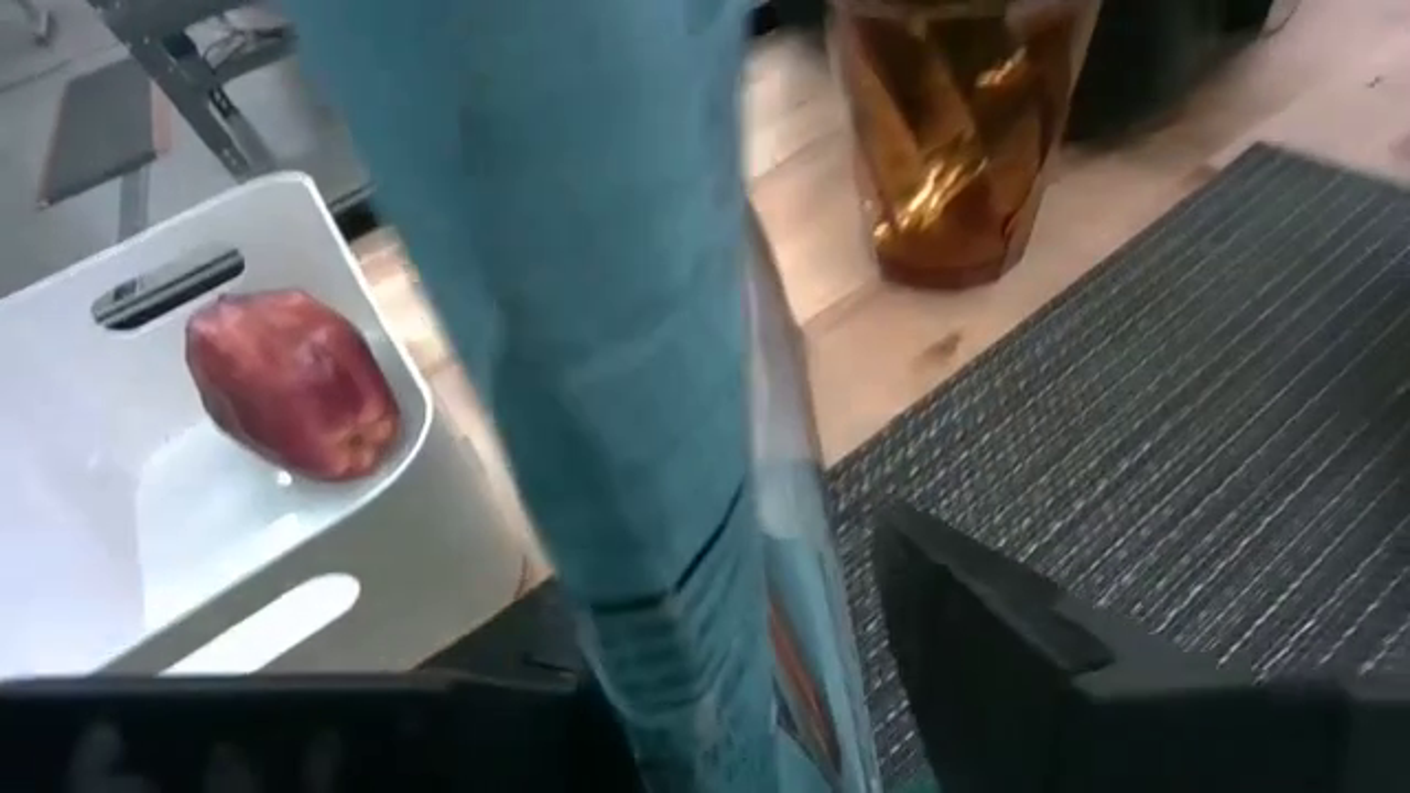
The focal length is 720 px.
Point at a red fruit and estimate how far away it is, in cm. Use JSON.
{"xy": [291, 382], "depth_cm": 24.3}
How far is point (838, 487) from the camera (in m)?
0.23
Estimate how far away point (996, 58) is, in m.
0.21
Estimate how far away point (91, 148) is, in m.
2.74
